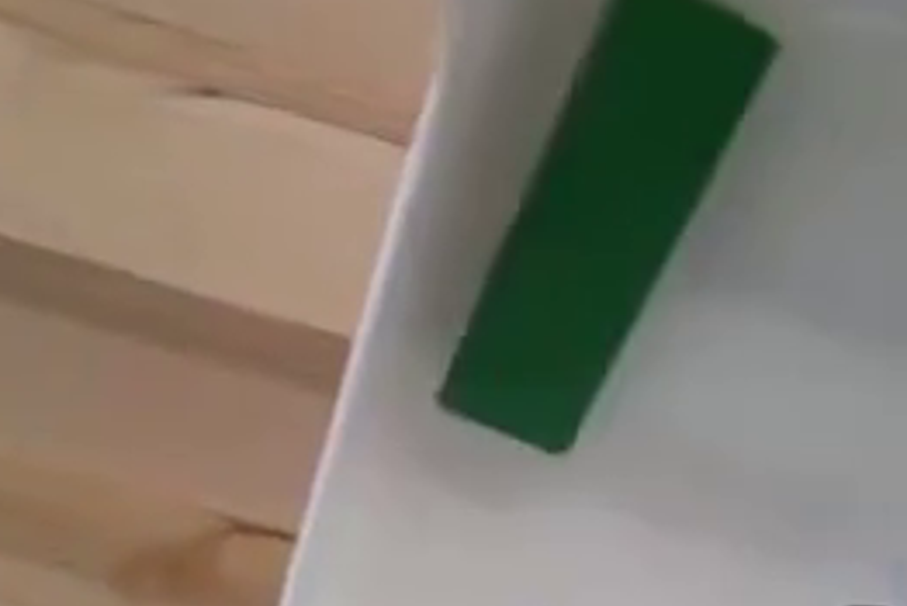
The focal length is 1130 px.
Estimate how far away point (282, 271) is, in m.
0.195
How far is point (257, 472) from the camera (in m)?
0.216
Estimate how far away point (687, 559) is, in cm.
20.9
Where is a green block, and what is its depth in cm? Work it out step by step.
Location: (683, 57)
Edges: (492, 426), (704, 2)
Span in the image = √((704 - 492)² + (426 - 2)²) = 474 px
Physical span ≈ 7.6 cm
Depth = focal length × physical span / span in the image = 1130 × 7.6 / 474 = 18.1 cm
